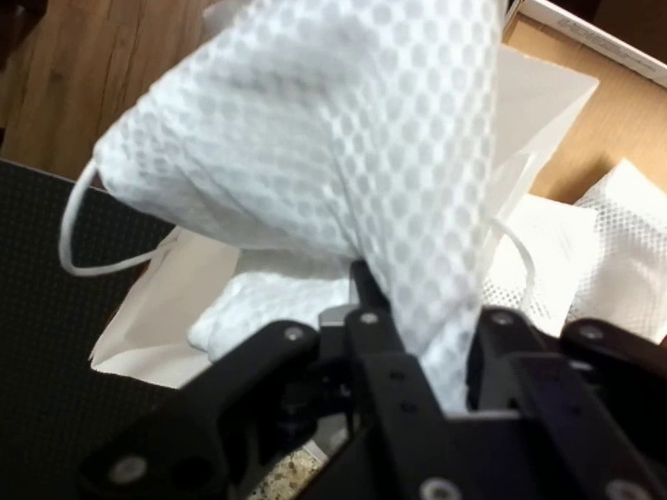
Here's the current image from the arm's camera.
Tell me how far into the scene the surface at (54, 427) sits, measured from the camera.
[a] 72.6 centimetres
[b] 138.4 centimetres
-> b
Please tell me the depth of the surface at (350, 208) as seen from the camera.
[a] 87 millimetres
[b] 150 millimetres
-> b
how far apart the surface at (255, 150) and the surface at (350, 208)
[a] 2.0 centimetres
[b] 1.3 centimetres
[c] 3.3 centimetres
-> c
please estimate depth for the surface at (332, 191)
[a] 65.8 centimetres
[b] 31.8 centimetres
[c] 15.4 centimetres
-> c
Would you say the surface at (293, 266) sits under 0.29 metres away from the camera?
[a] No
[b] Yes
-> b
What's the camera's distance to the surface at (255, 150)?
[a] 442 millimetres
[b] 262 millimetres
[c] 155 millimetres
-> c
